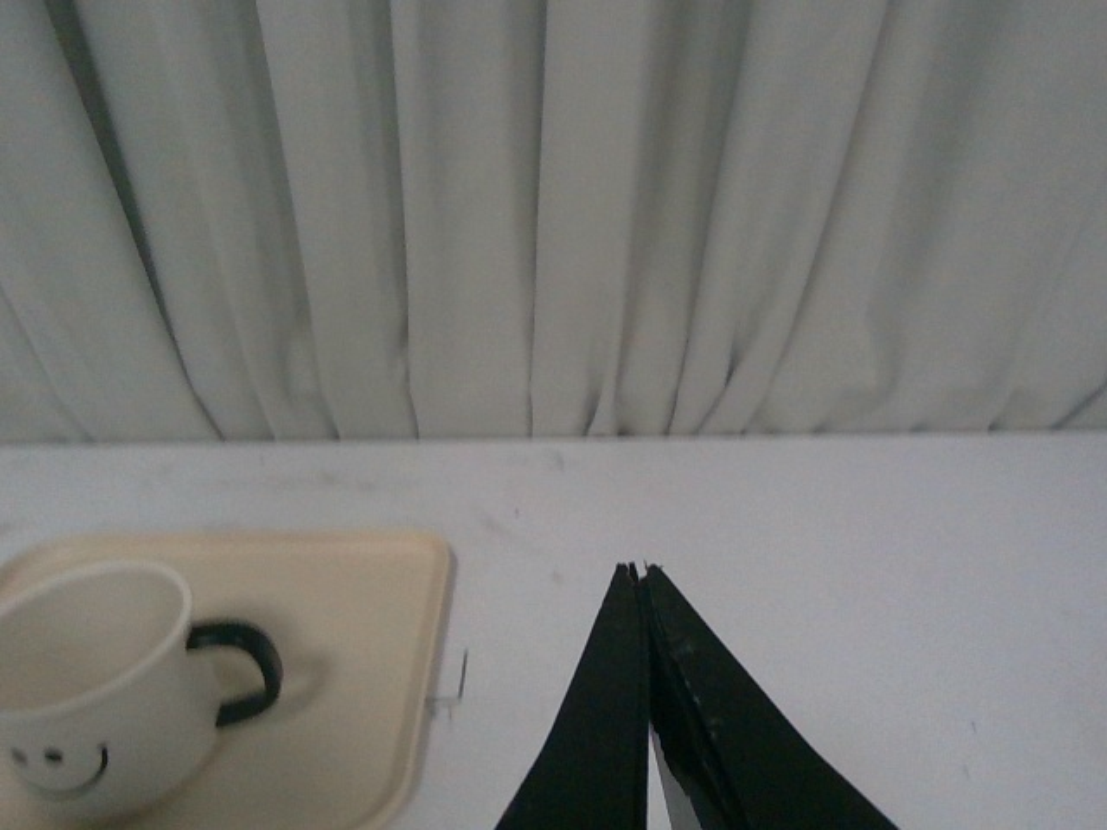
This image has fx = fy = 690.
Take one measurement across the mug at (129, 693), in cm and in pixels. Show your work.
Physical size: about 12.7 cm
Opposite edges: (36, 586), (196, 770)
Size in pixels = sqrt((196 - 36)^2 + (770 - 586)^2) = 244 px
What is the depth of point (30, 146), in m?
0.456
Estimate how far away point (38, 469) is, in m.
0.591
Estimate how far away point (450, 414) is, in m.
0.609
